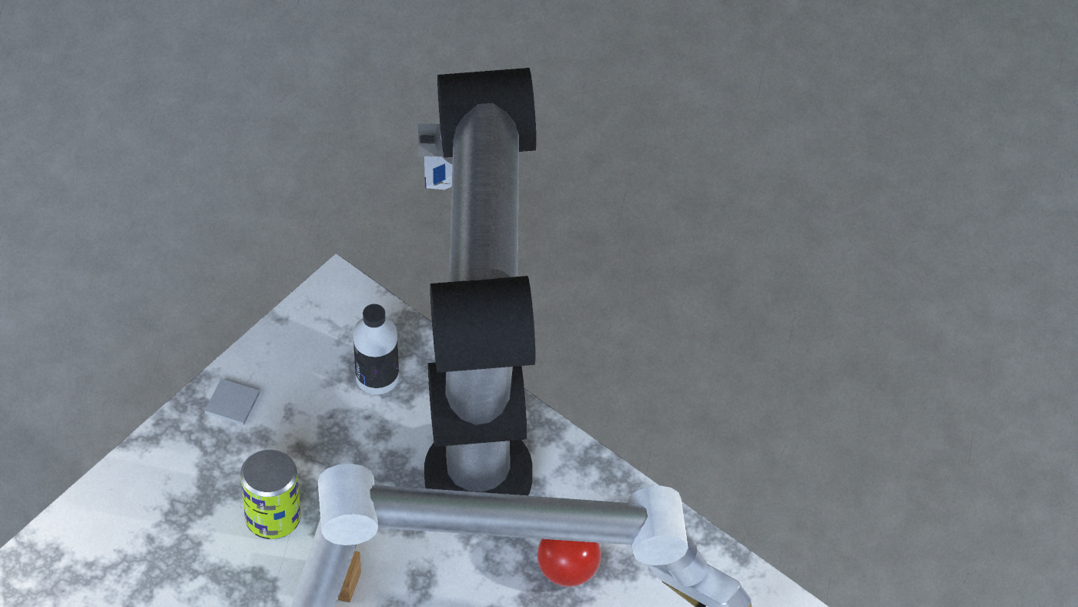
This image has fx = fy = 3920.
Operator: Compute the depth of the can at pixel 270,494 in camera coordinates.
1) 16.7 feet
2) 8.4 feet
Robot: 1
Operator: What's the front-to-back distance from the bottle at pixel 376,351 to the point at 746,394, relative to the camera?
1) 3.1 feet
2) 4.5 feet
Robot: 1
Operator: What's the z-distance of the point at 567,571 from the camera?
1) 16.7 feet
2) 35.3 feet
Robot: 1
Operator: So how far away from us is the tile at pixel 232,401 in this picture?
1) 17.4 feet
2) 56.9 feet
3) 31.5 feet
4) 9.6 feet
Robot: 1
